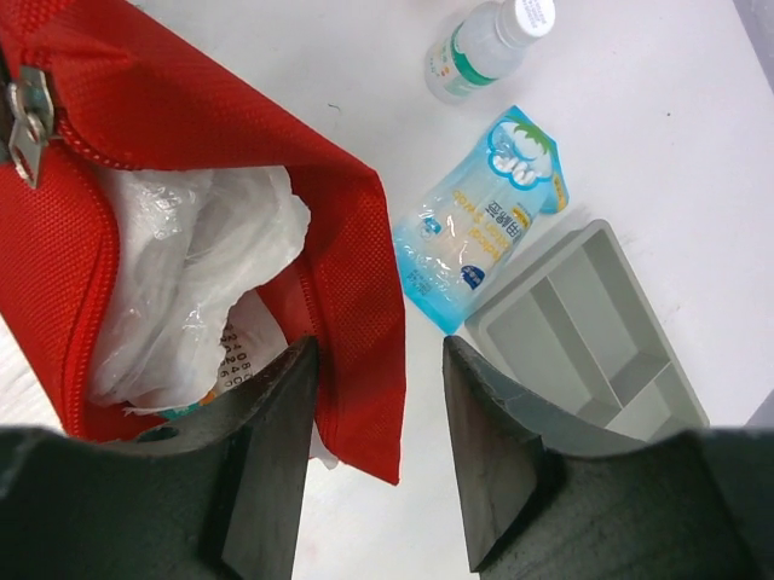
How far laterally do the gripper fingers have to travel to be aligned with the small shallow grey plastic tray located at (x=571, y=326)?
Right: 0.150 m

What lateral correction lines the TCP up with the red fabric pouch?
Left: 0.034 m

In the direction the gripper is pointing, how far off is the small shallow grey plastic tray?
0.134 m

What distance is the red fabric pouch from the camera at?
0.068 m

